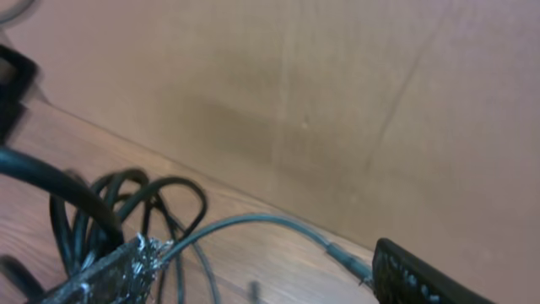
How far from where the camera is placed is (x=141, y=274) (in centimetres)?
8.2

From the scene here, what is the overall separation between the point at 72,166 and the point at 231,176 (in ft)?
1.19

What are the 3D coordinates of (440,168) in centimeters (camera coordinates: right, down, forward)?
(21.1, 2.2, 33.2)

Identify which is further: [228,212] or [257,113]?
[228,212]

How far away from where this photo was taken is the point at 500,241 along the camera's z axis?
360 mm

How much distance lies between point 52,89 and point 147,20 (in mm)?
466

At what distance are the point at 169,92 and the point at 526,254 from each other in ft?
1.88

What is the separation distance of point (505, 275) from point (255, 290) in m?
0.37

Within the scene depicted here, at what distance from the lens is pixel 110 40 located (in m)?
0.46

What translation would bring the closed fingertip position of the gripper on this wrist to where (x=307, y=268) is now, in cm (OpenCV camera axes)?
(6.8, 16.5, 37.0)

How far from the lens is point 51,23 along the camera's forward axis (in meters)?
0.51

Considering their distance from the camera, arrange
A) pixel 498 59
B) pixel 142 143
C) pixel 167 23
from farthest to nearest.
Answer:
pixel 142 143 → pixel 167 23 → pixel 498 59

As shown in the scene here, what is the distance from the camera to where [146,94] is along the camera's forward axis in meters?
0.51

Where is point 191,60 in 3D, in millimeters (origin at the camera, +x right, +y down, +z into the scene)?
(-113, -134, 404)

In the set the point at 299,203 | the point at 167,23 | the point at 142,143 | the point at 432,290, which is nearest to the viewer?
the point at 432,290

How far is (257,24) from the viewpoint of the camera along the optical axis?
0.32 meters

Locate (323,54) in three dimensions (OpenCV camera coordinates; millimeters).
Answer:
(63, -108, 308)

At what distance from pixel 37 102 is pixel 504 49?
0.99m

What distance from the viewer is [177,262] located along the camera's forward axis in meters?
0.46

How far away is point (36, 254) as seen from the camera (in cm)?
46.4

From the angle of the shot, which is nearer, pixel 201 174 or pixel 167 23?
pixel 167 23

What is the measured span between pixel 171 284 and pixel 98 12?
45.0cm

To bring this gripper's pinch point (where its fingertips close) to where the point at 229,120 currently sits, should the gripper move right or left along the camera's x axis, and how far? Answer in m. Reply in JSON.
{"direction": "left", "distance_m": 0.062}

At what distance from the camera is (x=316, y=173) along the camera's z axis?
0.44m

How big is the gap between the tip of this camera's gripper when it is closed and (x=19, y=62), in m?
0.13

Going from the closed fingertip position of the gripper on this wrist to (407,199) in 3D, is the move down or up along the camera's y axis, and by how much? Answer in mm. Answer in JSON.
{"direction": "down", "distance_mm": 35}

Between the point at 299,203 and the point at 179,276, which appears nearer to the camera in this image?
the point at 179,276
